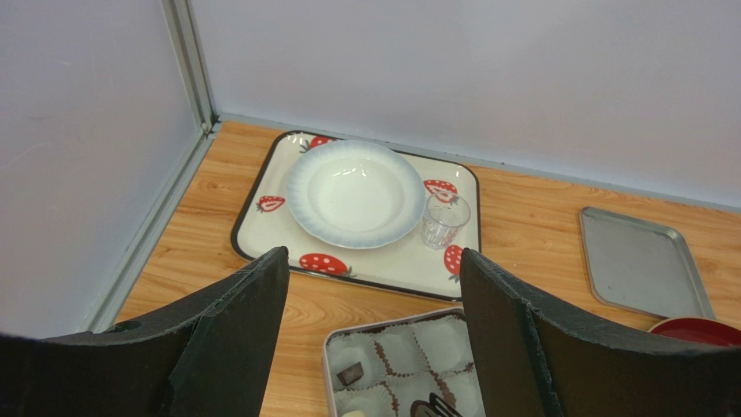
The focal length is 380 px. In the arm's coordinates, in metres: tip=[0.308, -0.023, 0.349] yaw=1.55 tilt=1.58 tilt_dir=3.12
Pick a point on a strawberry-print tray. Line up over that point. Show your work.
Strawberry-print tray: at (261, 235)
Where the gripper would land: below the image
Error right in the image ~ -0.118 m
Error up in the image ~ 0.237 m
Image right, in the arm's axes = (cos(yaw), sin(yaw)) = (cos(1.55), sin(1.55)) = (0.021, 1.000)
Image up, in the arm's axes = (-sin(yaw), cos(yaw)) = (-1.000, 0.021)
Move = error right * image right + error up * image up = -0.118 * (0.021, 1.000) + 0.237 * (-1.000, 0.021) = (-0.239, -0.113) m
Target = tip + move = (0.308, -0.023) + (-0.239, -0.113) = (0.069, -0.136) m
Distance to move = sqrt((-0.239)**2 + (-0.113)**2) = 0.264 m
Lined up before moving (within 0.02 m)? 0.264 >= 0.02, so no
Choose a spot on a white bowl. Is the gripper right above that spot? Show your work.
White bowl: at (355, 193)
Where the gripper would land: below the image
Error right in the image ~ 0.010 m
Error up in the image ~ 0.320 m
Image right, in the arm's axes = (cos(yaw), sin(yaw)) = (cos(1.55), sin(1.55)) = (0.021, 1.000)
Image up, in the arm's axes = (-sin(yaw), cos(yaw)) = (-1.000, 0.021)
Move = error right * image right + error up * image up = 0.010 * (0.021, 1.000) + 0.320 * (-1.000, 0.021) = (-0.320, 0.017) m
Target = tip + move = (0.308, -0.023) + (-0.320, 0.017) = (-0.012, -0.006) m
Distance to move = sqrt((-0.320)**2 + 0.017**2) = 0.320 m
Lined up (within 0.02 m)? 0.320 >= 0.02, so no
